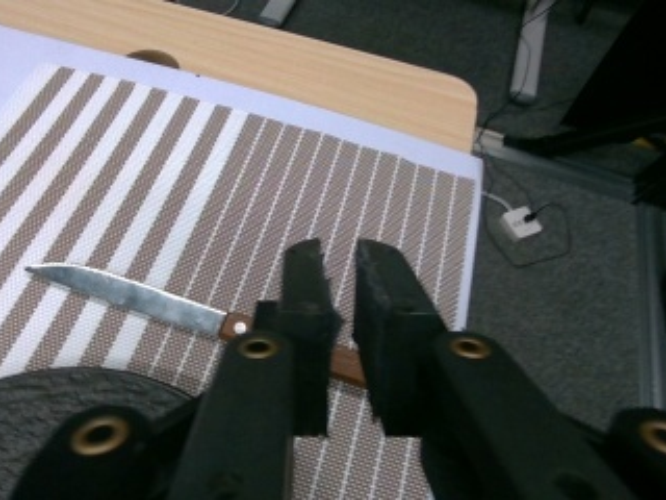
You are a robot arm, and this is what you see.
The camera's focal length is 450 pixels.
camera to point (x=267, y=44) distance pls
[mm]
Roughly 359 mm from the viewpoint.
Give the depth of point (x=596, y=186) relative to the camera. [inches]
Looks like 45.8 in.
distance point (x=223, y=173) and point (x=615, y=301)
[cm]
Around 102.3 cm.
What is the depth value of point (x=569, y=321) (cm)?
98.5 cm, roughly.
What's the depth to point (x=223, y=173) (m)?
I'd say 0.269 m.
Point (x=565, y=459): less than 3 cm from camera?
no
